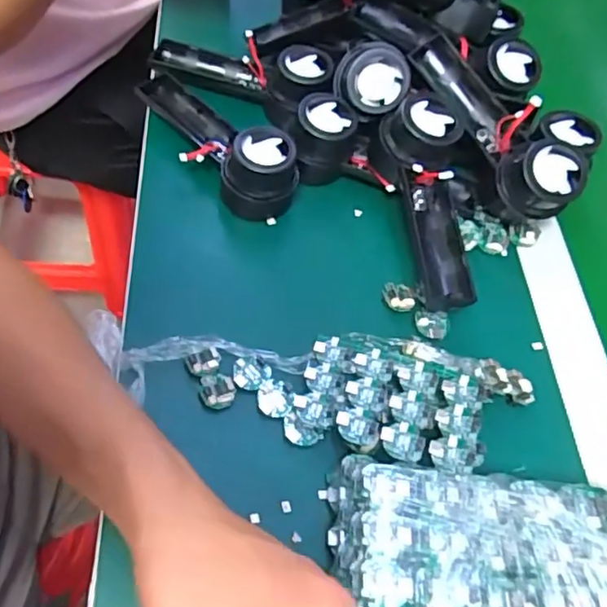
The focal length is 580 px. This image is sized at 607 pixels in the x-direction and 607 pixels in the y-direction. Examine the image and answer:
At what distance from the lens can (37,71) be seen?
0.617 metres

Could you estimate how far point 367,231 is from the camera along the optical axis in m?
0.470

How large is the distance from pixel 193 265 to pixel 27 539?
263mm

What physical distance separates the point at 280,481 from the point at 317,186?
0.234 m

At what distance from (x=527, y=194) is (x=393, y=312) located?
0.433 ft

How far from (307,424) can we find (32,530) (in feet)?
0.884

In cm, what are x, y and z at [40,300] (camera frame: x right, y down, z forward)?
(-14.9, -0.2, 31.0)

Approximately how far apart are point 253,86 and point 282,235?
0.148m

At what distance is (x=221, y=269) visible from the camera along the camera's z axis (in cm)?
45.1

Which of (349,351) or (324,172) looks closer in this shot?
(349,351)

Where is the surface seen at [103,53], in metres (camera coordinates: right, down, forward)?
(-0.232, -0.291, 0.638)

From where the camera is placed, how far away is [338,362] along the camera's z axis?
393 millimetres

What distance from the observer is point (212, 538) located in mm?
239

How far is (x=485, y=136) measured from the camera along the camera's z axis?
47.1cm

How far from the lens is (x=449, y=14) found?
0.500m

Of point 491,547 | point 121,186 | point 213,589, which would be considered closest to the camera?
point 213,589

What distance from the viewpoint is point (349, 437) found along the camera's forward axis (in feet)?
1.185

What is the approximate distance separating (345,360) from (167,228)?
18.3 centimetres

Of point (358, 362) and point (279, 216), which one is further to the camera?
point (279, 216)

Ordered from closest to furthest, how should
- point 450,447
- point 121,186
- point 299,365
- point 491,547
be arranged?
point 491,547 → point 450,447 → point 299,365 → point 121,186

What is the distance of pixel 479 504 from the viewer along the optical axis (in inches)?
13.01

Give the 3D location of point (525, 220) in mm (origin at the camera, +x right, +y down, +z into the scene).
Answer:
(164, -64, 470)

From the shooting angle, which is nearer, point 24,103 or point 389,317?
point 389,317
